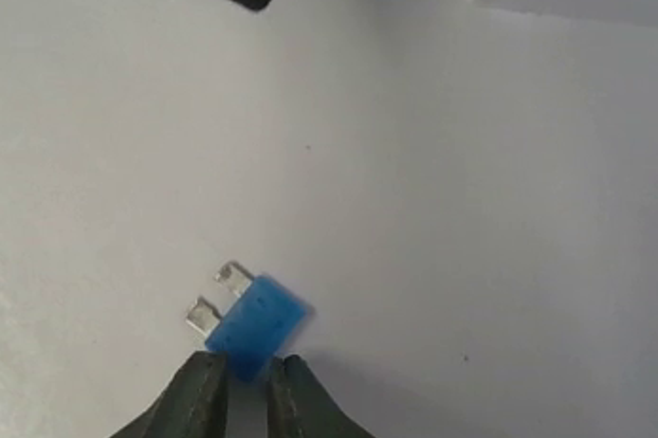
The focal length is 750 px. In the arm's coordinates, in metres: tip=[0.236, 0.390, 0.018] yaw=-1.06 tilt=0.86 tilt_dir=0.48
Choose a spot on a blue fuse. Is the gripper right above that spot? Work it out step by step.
Blue fuse: pixel (264, 313)
Spot straight below the gripper: (231, 367)
Gap right in the picture ≈ 0.007 m
Gap up in the picture ≈ 0.011 m
Picture right, in the arm's axes = (cos(yaw), sin(yaw)) = (cos(-1.06), sin(-1.06)) = (0.489, -0.872)
Picture up, in the arm's axes = (-sin(yaw), cos(yaw)) = (0.872, 0.489)
Move = gap right × picture right + gap up × picture up = 0.007 × (0.489, -0.872) + 0.011 × (0.872, 0.489) = (0.013, -0.001) m
Target = tip + move = (0.236, 0.390) + (0.013, -0.001) = (0.249, 0.389) m
Distance to move = √(0.013² + (-0.001)²) = 0.013 m
Lined up (within 0.02 m)? 0.013 < 0.02, so yes
